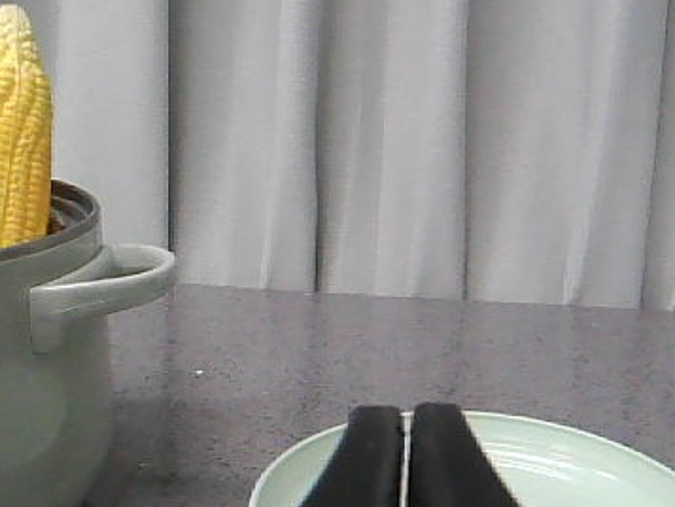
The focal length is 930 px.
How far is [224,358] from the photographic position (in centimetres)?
63.3

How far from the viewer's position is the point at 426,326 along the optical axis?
0.721 metres

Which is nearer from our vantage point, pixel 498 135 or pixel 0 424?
pixel 0 424

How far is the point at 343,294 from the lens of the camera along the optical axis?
0.802m

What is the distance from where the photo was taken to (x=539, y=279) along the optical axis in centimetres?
80.2

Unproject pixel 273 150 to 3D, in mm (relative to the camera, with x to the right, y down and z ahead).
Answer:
(-53, -86, 784)

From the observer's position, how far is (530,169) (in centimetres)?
78.6

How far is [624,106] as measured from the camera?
75.3 centimetres

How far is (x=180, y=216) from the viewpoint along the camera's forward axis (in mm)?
805

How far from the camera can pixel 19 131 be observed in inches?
16.23

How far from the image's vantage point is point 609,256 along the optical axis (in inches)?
31.01

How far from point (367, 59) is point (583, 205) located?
220 millimetres

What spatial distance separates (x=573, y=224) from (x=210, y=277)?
31.6cm

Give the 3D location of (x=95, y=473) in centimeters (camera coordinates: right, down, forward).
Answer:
(-9.9, 9.1, 39.6)

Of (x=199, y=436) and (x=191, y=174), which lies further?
(x=191, y=174)

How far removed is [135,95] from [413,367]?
1.069 feet

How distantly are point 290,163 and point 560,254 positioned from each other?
0.245 m

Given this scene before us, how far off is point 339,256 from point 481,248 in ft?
0.404

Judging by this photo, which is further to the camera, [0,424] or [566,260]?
[566,260]

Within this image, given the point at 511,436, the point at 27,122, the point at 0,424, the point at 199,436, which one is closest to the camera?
the point at 0,424

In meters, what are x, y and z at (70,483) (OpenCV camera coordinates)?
(-0.103, 0.089, 0.375)

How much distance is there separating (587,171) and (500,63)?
11.7 cm

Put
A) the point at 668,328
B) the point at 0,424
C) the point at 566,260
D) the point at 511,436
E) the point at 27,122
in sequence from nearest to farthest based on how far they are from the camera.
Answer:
the point at 0,424, the point at 27,122, the point at 511,436, the point at 668,328, the point at 566,260
